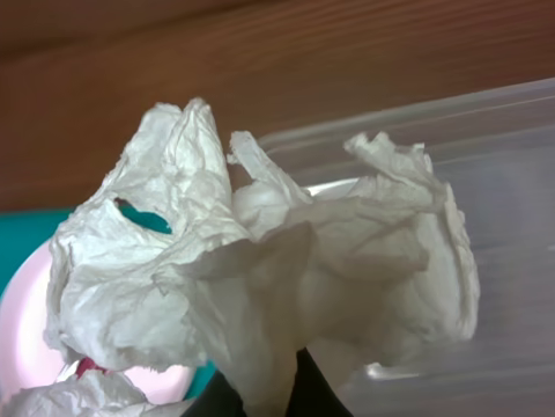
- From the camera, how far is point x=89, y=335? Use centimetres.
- 11.5cm
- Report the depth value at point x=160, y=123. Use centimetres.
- 13.0cm
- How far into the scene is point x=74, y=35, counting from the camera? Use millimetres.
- 389mm
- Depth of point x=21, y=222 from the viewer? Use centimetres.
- 34.5cm
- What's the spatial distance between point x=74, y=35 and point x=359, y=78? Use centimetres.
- 30.1cm
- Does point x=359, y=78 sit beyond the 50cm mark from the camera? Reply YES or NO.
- NO
